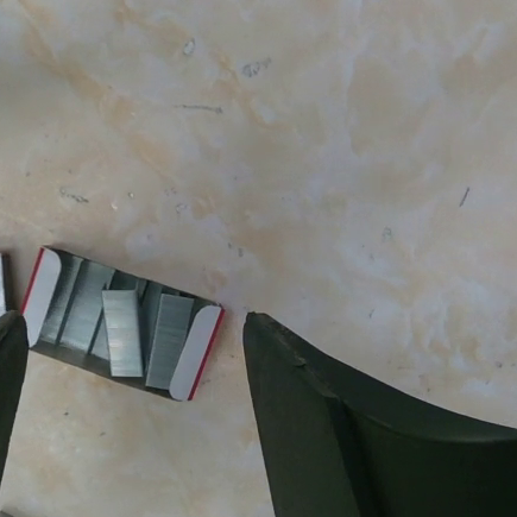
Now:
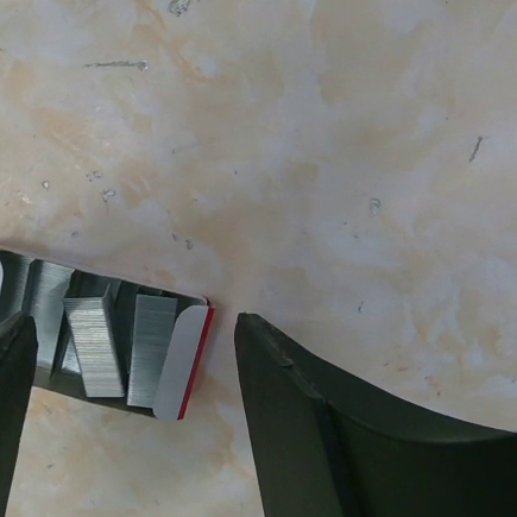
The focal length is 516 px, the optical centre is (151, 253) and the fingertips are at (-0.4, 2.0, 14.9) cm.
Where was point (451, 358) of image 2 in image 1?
[439, 361]
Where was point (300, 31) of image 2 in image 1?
[339, 97]
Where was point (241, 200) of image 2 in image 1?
[285, 221]
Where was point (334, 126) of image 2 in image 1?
[360, 170]
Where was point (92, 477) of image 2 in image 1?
[137, 446]
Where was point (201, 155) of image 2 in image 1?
[257, 182]
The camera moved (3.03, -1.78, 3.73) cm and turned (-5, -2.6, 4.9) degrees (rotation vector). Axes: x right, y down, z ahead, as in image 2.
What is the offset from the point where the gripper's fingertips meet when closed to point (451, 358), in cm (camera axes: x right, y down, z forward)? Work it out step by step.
Match in image 1: (439, 361)
Lens distortion: small
With the camera's turn undone = (439, 361) rotated by (5, 2.6, -4.9) degrees = (473, 291)
Shift in y = 291 - 358 = -67 px
Pixels from centre = 291 - 253 = 38 px
Depth = (focal length × move down - pixels from centre × move ahead) / shift = (516 × (-1.78) - 38 × 3.73) / (-67) = (-918.48 - 141.74) / (-67) = -1060.22 / (-67) = 15.8 cm
Right of the camera = (x - centre x) × depth / focal length = (451 - 151) × 15.8 / 516 = 9.2 cm
Down from the camera = (y - centre y) × depth / focal length = (358 - 253) × 15.8 / 516 = 3.2 cm
Offset = (right, down, depth) - fingertips = (9.2, 3.2, 15.8) - (-0.4, 2.0, 14.9) = (9.6, 1.2, 0.9) cm
Would closing now pinch that exact spot? no
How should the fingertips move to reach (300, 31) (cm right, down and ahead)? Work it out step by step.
Match in image 1: (339, 97)
Lens distortion: small
With the camera's turn undone = (339, 97) rotated by (5, 2.6, -4.9) degrees = (356, 26)
Shift in x = 356 - 300 = 56 px
Pixels from centre = 356 - 151 = 205 px
Depth = (focal length × move right - pixels from centre × move ahead) / shift = (516 × 3.03 - 205 × 3.73) / 56 = (1563.48 - 764.65) / 56 = 798.83 / 56 = 14.3 cm
Right of the camera = (x - centre x) × depth / focal length = (300 - 151) × 14.3 / 516 = 4.1 cm
Down from the camera = (y - centre y) × depth / focal length = (31 - 253) × 14.3 / 516 = -6.2 cm
Offset = (right, down, depth) - fingertips = (4.1, -6.2, 14.3) - (-0.4, 2.0, 14.9) = (4.5, -8.2, -0.6) cm
Would closing now pinch that exact spot? no
